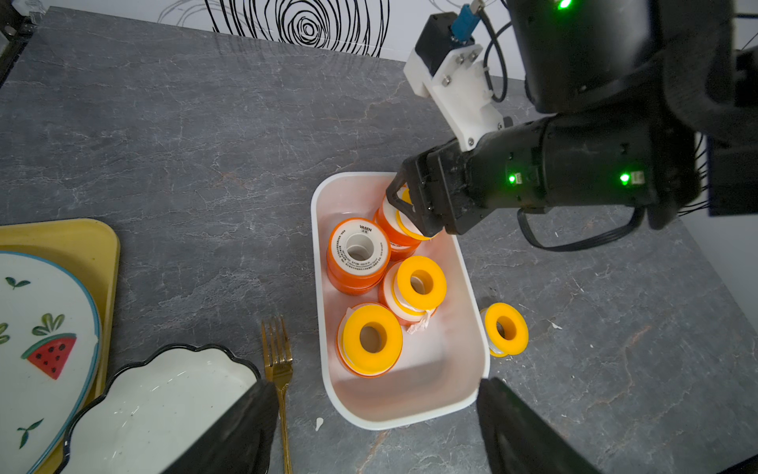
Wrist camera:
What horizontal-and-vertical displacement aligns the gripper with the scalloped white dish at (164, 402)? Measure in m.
Adjust 0.187 m to the left and 0.137 m down.
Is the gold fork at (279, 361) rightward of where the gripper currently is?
no
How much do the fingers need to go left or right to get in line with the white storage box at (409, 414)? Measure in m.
0.029 m to the right, approximately.
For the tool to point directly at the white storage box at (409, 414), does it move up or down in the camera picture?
In the picture, down.
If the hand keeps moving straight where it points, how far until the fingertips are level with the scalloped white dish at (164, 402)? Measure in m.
0.085 m.
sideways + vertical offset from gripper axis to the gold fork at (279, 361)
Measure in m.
Aligning the claw with the gold fork at (279, 361) in the tool frame takes 0.099 m to the left and 0.138 m down.
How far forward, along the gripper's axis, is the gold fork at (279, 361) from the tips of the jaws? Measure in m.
Something like 0.127 m.
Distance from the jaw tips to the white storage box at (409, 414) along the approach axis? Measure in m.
The white storage box at (409, 414): 0.078 m.
